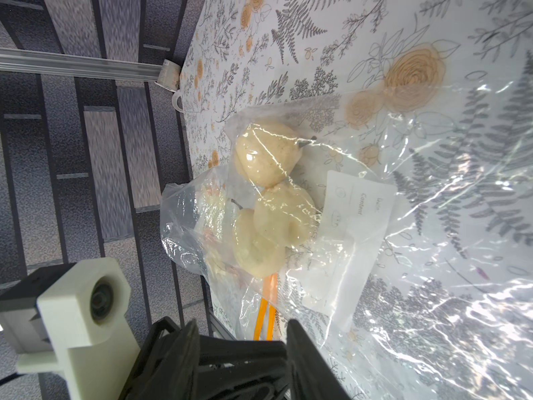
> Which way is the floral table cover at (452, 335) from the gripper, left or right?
For the floral table cover at (452, 335), it's right.
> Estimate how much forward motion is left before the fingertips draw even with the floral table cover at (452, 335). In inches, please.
Estimated 1.8 in.
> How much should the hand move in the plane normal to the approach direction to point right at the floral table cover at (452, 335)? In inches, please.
Move 6.0 in right and 2.5 in down.
